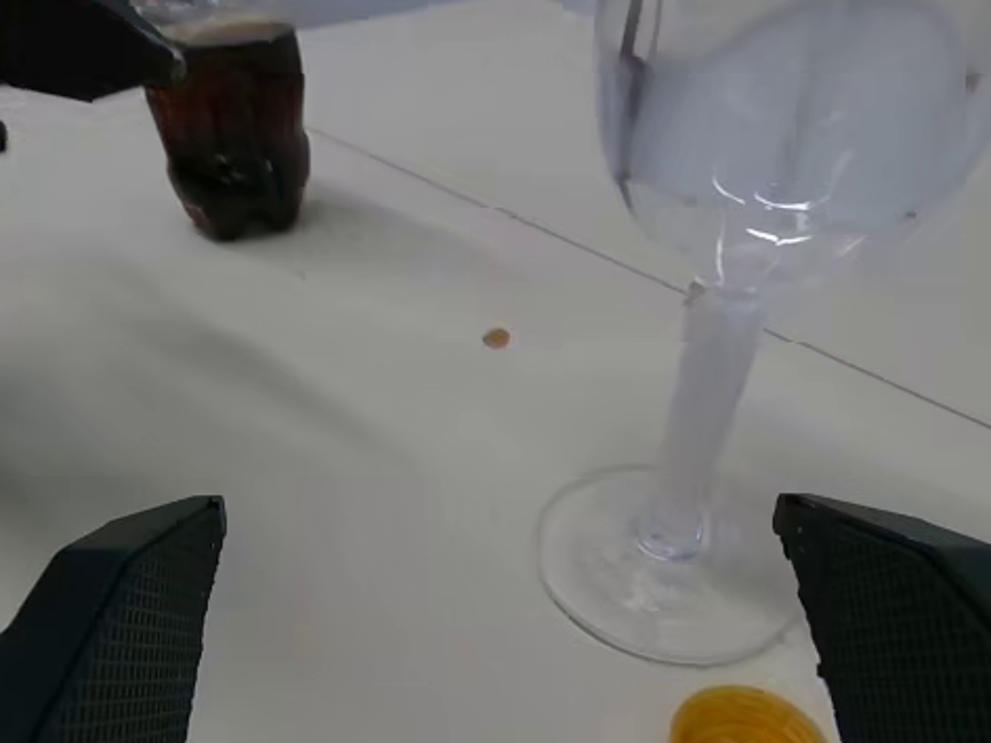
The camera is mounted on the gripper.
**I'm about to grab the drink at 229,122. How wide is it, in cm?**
6.1 centimeters

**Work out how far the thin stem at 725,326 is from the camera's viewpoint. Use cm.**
17.4 centimeters

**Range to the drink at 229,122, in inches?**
13.5 inches

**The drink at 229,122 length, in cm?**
8.7 centimeters

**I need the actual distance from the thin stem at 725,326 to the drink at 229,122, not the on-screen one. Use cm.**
24.7 centimeters

